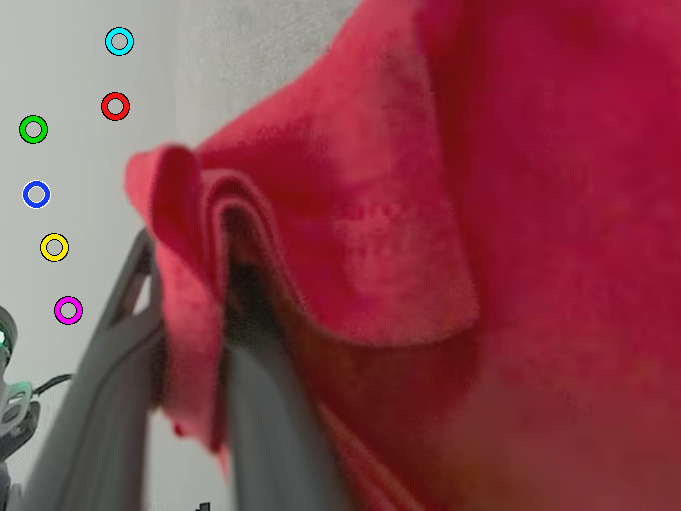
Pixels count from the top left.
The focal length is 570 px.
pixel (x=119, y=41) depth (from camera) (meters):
0.682
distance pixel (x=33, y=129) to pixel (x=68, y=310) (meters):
0.253
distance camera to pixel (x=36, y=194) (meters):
0.676
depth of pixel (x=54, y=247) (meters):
0.702
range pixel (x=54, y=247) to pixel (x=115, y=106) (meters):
0.209
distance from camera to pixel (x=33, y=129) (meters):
0.654
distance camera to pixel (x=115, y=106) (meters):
0.699
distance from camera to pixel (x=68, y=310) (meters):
0.730
